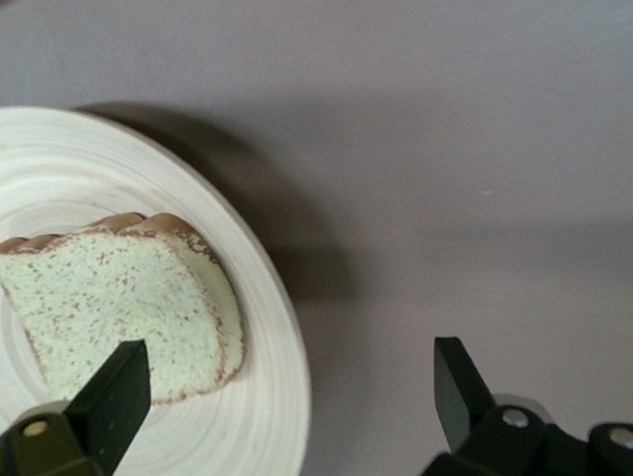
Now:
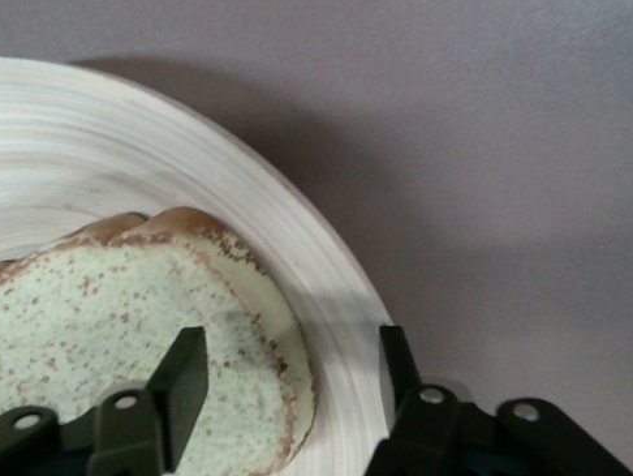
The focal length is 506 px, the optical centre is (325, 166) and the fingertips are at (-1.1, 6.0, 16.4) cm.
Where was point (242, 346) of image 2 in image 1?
[196, 307]
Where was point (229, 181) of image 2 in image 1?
[196, 203]
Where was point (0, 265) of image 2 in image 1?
[48, 237]
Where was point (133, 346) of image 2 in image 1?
[129, 300]
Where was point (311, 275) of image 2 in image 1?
[242, 267]
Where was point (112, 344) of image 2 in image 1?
[116, 298]
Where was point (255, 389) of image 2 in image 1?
[202, 336]
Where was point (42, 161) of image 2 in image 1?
[79, 173]
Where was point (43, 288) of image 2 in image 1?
[74, 257]
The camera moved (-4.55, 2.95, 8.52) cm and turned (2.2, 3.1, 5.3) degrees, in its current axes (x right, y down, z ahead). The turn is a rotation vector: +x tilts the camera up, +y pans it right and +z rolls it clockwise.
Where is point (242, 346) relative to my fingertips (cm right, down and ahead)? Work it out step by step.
Match in image 1: (196, 307)
Lens distortion: small
Corrected for the turn = (196, 307) rotated by (-2.2, -3.1, -5.3) degrees = (180, 343)
Disparity in x = 180 - 242 = -62 px
Pixels from centre = 180 - 325 = -145 px
Depth = (focal length · move right - pixels from centre · move ahead) / disparity = (506 · (-4.55) - (-145) · 8.52) / (-62) = (-2302.3 - (-1235.4)) / (-62) = -1066.9 / (-62) = 17.2 cm
Right of the camera = (x - centre x) · depth / focal length = (242 - 325) · 17.2 / 506 = -2.8 cm
Down from the camera = (y - centre y) · depth / focal length = (346 - 166) · 17.2 / 506 = 6.1 cm
Offset = (right, down, depth) - fingertips = (-2.8, 6.1, 17.2) - (-1.1, 6.0, 16.4) = (-1.7, 0.1, 0.8) cm
Would closing now pinch that exact spot? maybe
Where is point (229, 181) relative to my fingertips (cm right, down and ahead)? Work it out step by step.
Match in image 1: (196, 203)
Lens distortion: small
Corrected for the turn = (196, 203) rotated by (-2.2, -3.1, -5.3) degrees = (171, 237)
Disparity in x = 171 - 229 = -58 px
Pixels from centre = 171 - 325 = -154 px
Depth = (focal length · move right - pixels from centre · move ahead) / disparity = (506 · (-4.55) - (-154) · 8.52) / (-58) = (-2302.3 - (-1312.08)) / (-58) = -990.22 / (-58) = 17.1 cm
Right of the camera = (x - centre x) · depth / focal length = (229 - 325) · 17.1 / 506 = -3.2 cm
Down from the camera = (y - centre y) · depth / focal length = (181 - 166) · 17.1 / 506 = 0.5 cm
Offset = (right, down, depth) - fingertips = (-3.2, 0.5, 17.1) - (-1.1, 6.0, 16.4) = (-2.1, -5.5, 0.7) cm
Would closing now pinch that exact spot? no
